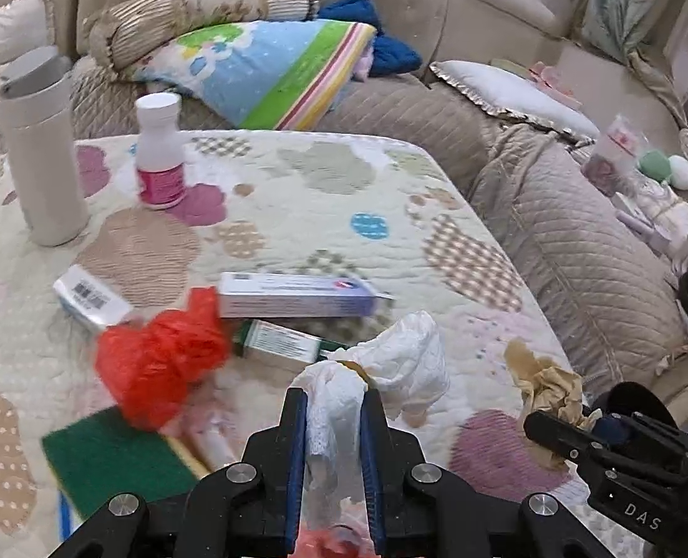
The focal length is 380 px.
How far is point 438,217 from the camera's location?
44.4cm

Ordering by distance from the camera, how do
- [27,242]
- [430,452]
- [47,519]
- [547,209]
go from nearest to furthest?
[47,519]
[430,452]
[27,242]
[547,209]

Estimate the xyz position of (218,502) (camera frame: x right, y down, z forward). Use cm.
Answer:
(-2.5, 4.5, 6.5)

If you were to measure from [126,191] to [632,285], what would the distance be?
995 millimetres

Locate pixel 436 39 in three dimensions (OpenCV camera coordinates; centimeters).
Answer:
(41.2, -106.3, 142.3)

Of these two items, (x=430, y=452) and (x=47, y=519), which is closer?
(x=47, y=519)

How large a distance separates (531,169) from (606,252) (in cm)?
38.2

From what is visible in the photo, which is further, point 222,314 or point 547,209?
point 547,209

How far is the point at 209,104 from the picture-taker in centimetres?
79.9

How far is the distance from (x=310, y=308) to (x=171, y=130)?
0.677 feet

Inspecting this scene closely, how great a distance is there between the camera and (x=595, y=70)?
139.3 cm

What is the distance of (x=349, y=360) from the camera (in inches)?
5.26

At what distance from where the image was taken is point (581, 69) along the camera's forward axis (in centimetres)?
146.2

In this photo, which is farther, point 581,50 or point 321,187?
point 581,50

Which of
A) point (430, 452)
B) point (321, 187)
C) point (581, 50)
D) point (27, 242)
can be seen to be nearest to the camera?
point (430, 452)

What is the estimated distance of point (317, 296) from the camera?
0.266 m

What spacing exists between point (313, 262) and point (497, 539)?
0.293 meters

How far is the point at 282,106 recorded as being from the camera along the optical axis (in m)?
0.875

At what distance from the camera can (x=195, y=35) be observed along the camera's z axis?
0.768m

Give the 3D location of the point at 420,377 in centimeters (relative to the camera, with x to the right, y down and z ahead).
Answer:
(2.9, 3.6, 13.8)

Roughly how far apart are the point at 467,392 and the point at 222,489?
0.255m

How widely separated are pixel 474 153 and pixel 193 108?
83.7cm

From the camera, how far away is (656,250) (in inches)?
34.31
